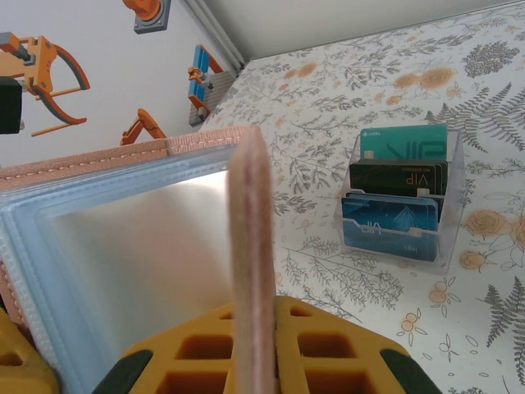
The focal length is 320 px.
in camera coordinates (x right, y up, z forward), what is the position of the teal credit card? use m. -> (0.145, 0.052, 0.316)
